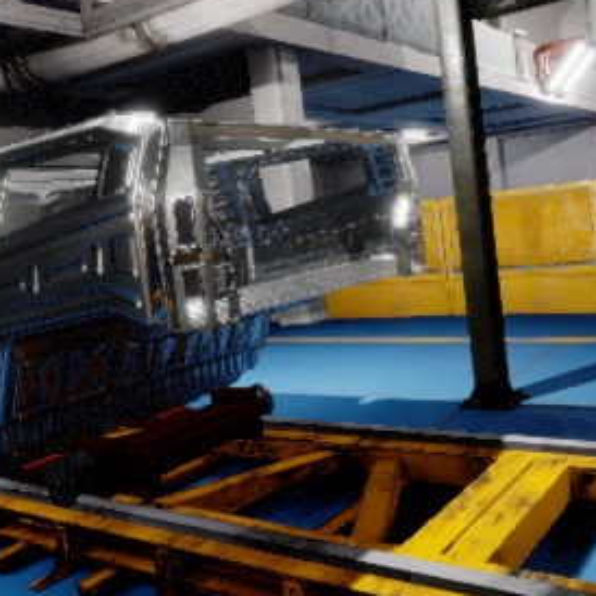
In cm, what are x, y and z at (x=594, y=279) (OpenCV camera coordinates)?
(339, -21, 752)

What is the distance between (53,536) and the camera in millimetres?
3453

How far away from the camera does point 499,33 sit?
1490 centimetres

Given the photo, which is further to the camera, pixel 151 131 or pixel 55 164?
pixel 55 164

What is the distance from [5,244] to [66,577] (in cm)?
144

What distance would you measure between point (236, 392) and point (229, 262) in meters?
1.71

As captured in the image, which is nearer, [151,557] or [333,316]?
[151,557]

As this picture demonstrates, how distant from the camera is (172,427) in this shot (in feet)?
12.4

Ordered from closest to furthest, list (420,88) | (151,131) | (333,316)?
(151,131), (333,316), (420,88)

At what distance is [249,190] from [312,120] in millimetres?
12808

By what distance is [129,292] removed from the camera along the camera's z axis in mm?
2374

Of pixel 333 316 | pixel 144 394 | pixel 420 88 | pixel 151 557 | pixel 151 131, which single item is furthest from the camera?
pixel 420 88

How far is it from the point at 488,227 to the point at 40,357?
280cm

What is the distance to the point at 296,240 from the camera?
13.7 feet

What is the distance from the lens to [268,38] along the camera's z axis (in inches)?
353

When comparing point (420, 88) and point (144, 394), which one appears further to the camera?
point (420, 88)

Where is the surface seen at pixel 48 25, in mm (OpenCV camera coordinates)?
(-2242, -2527, 6672)

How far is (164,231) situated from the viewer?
2.35 m

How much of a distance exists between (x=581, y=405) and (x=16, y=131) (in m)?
9.25

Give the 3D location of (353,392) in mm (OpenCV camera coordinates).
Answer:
(470, 746, 5583)

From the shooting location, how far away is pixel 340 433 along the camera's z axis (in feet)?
12.6

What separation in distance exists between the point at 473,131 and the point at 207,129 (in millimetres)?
2407

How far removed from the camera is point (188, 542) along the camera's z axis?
279 centimetres
